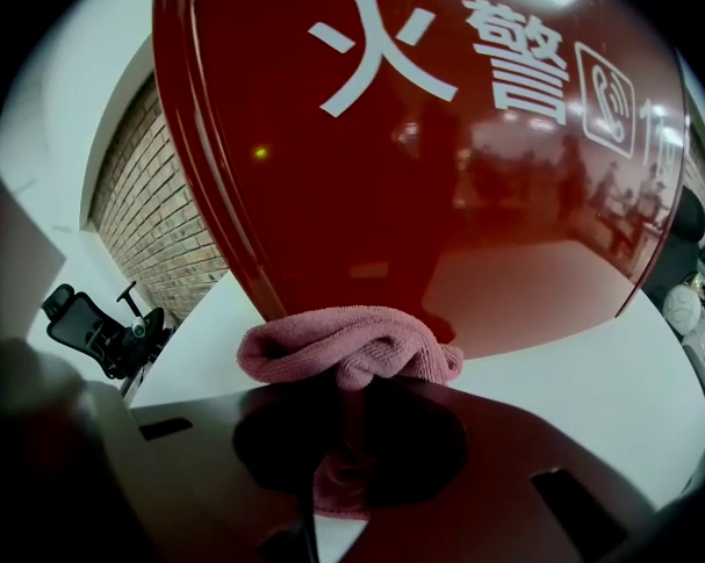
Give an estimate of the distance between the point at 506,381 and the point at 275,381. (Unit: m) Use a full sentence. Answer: The point at 506,381 and the point at 275,381 sit about 0.196 meters from each other.
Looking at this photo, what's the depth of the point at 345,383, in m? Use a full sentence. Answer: Seen from the camera, the point at 345,383 lies at a depth of 0.085 meters.
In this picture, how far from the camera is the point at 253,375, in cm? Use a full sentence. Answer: Looking through the camera, the point at 253,375 is about 7.8 centimeters away.
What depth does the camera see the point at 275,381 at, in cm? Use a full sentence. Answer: The point at 275,381 has a depth from the camera of 7.8 centimeters.
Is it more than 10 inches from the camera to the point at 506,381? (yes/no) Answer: no
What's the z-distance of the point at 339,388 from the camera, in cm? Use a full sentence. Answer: Along the camera's viewing axis, the point at 339,388 is 8.6 centimeters out.
